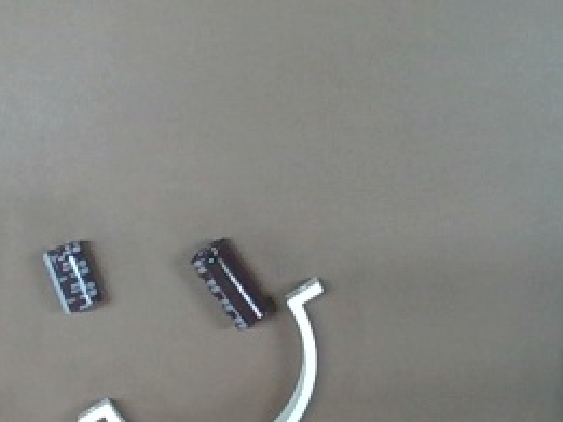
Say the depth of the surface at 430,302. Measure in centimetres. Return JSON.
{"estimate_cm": 62.4}
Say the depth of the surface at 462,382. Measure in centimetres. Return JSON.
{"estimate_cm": 62.9}
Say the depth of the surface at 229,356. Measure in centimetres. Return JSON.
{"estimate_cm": 61.0}
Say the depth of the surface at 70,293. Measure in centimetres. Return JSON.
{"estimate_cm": 57.0}
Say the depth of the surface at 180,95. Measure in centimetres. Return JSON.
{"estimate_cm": 59.7}
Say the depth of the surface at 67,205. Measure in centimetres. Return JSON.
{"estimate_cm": 59.2}
